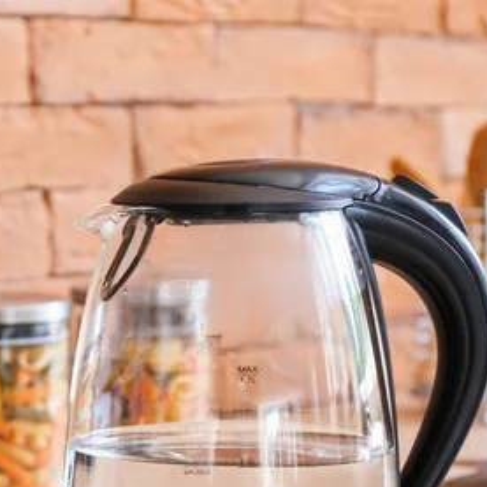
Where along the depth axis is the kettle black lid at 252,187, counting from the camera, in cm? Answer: Maybe 106.0 centimeters.
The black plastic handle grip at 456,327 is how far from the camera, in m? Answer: 1.106 meters or so.
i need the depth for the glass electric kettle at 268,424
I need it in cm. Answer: Looks like 108.7 centimeters.
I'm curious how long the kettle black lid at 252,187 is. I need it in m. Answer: Best guess, 0.125 meters.
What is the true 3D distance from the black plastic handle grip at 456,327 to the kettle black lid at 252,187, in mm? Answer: Straight line: 131 millimeters.
